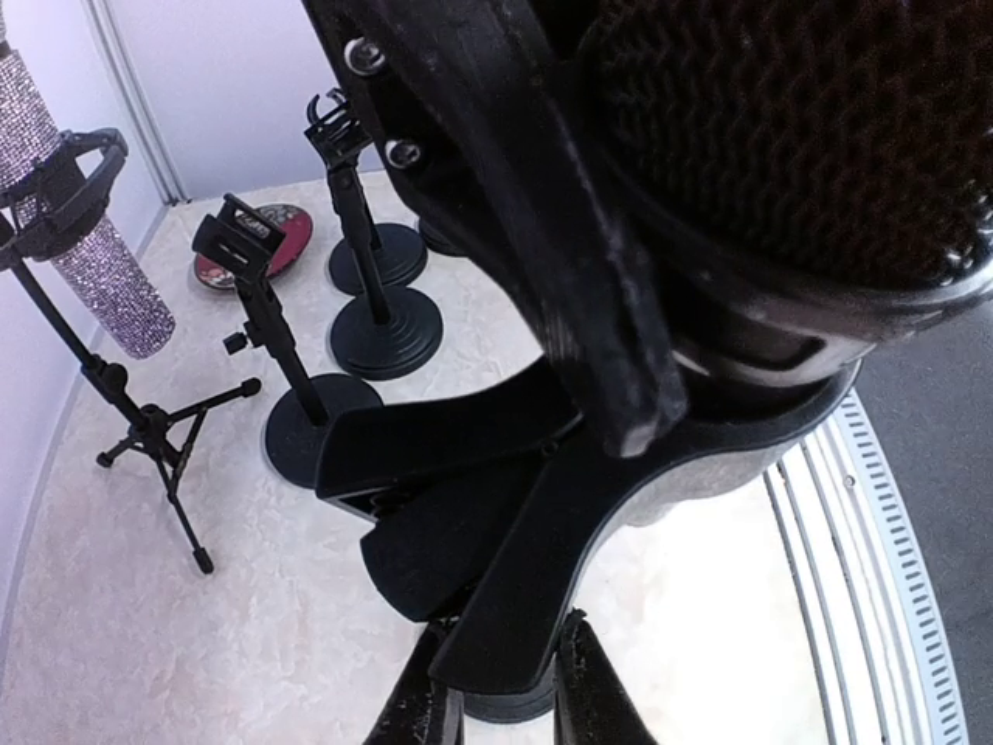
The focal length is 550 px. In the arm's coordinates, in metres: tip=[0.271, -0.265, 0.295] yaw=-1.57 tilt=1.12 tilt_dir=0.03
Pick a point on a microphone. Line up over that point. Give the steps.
Microphone: pixel (104, 275)
Going straight down, the gripper lands at: (505, 645)
Gap right in the image ~ -0.201 m
Gap up in the image ~ 0.164 m
Image right, in the arm's axes = (cos(yaw), sin(yaw)) = (cos(-1.57), sin(-1.57)) = (0.001, -1.000)
Image up, in the arm's axes = (-sin(yaw), cos(yaw)) = (1.000, 0.001)
Move = gap right * image right + gap up * image up = -0.201 * (0.001, -1.000) + 0.164 * (1.000, 0.001) = (0.164, 0.201) m
Target = tip + move = (0.271, -0.265) + (0.164, 0.201) = (0.435, -0.064) m
Distance to move = sqrt(0.164**2 + 0.201**2) = 0.259 m
Lined up before moving (within 0.02 m)? 0.259 >= 0.02, so no
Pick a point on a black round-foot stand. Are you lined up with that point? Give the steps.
Black round-foot stand: pixel (295, 443)
Going straight down, the gripper lands at: (505, 645)
Gap right in the image ~ -0.192 m
Gap up in the image ~ 0.212 m
Image right, in the arm's axes = (cos(yaw), sin(yaw)) = (cos(-1.57), sin(-1.57)) = (0.001, -1.000)
Image up, in the arm's axes = (-sin(yaw), cos(yaw)) = (1.000, 0.001)
Move = gap right * image right + gap up * image up = -0.192 * (0.001, -1.000) + 0.212 * (1.000, 0.001) = (0.212, 0.192) m
Target = tip + move = (0.271, -0.265) + (0.212, 0.192) = (0.483, -0.073) m
Distance to move = sqrt(0.212**2 + 0.192**2) = 0.286 m
Lined up (within 0.02 m)? 0.286 >= 0.02, so no
